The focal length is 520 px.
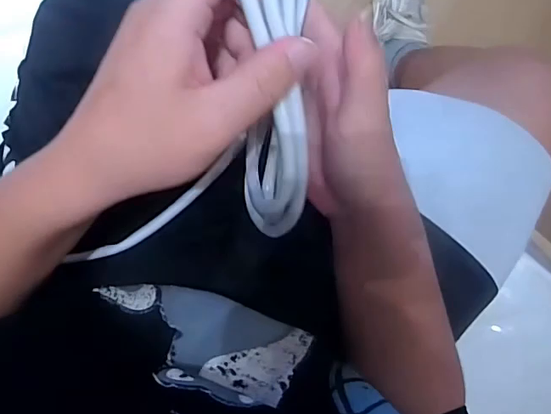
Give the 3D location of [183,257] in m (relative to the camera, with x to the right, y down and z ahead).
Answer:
(-0.064, 0.036, 0.366)

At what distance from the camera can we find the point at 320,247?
0.377 metres

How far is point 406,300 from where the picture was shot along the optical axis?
316 millimetres

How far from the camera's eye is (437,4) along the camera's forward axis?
0.881 metres

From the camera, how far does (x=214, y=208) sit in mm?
367

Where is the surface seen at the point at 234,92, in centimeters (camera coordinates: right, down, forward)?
(-1.6, -4.7, 21.3)

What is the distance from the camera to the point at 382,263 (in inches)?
12.08

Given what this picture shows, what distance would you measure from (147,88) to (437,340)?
0.849 feet

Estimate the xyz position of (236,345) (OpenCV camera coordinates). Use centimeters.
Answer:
(-2.2, 8.8, 32.5)

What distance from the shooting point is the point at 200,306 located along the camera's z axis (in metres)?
0.322

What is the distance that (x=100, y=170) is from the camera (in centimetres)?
22.0

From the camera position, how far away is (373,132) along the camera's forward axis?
249mm

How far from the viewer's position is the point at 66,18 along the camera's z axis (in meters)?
0.345
